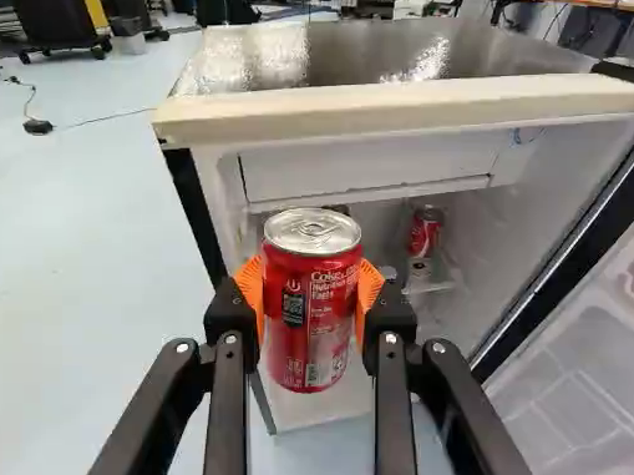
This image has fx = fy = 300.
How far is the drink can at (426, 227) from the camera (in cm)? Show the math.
True size ≈ 11.5 cm
Endpoints: (421, 257), (430, 204)
Size in pixels = √((430 - 421)² + (257 - 204)²) = 54 px
Depth = focal length · true size / size in pixels = 300 · 11.5 / 54 = 63.9 cm
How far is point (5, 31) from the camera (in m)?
3.693
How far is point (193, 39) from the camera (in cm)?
428.3
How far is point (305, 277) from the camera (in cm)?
16.0
